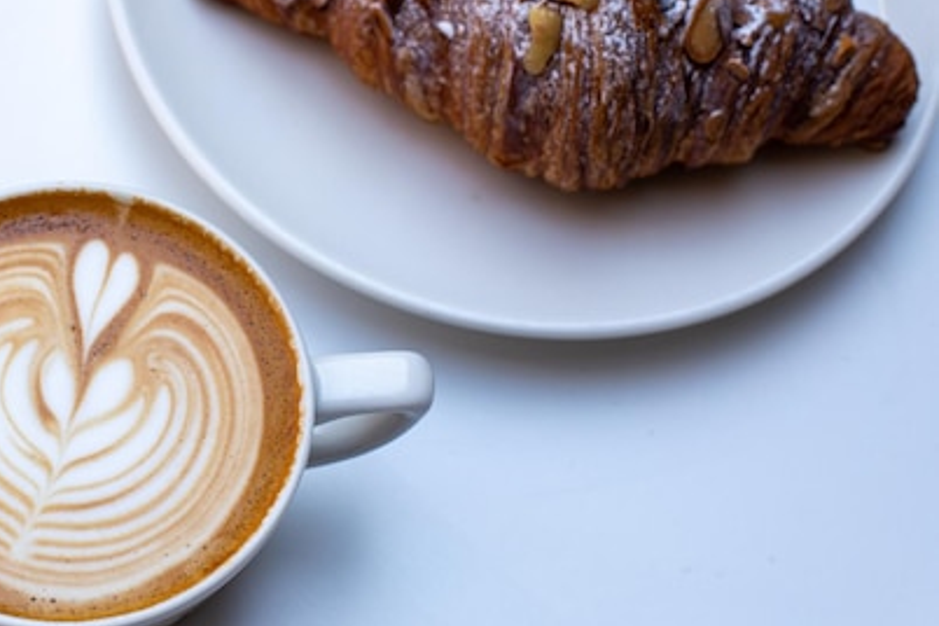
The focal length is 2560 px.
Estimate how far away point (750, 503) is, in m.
0.553
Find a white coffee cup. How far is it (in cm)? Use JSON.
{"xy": [87, 414], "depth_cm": 50.1}
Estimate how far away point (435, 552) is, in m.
0.548
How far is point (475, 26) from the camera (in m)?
0.582
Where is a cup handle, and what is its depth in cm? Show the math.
Position in the image: (365, 400)
Edges: (309, 442), (426, 360)
Apparent size = √((426 − 309)² + (442 − 360)²) = 143 px
Actual size ≈ 2.8 cm
Distance = focal length × actual size / apparent size = 2560 × 2.8 / 143 = 50.1 cm
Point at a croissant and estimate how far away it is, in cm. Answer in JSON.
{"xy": [564, 1], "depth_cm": 57.7}
